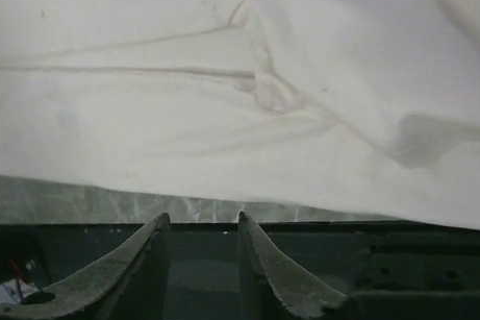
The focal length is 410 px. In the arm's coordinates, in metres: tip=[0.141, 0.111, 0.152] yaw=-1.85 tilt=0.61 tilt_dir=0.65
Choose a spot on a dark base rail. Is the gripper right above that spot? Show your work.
Dark base rail: at (438, 271)
Going straight down, the gripper lands at: (318, 108)
Error right in the image ≈ 0.091 m
Error up in the image ≈ -0.096 m
Image right, in the arm's axes = (cos(yaw), sin(yaw)) = (cos(-1.85), sin(-1.85)) = (-0.276, -0.961)
Image up, in the arm's axes = (-sin(yaw), cos(yaw)) = (0.961, -0.276)
Move = error right × image right + error up × image up = 0.091 × (-0.276, -0.961) + (-0.096) × (0.961, -0.276) = (-0.117, -0.061) m
Goal = tip + move = (0.141, 0.111) + (-0.117, -0.061) = (0.024, 0.050) m
Length of the move = √((-0.117)² + (-0.061)²) = 0.132 m
Lined up (within 0.02 m)? 0.132 ≥ 0.02, so no
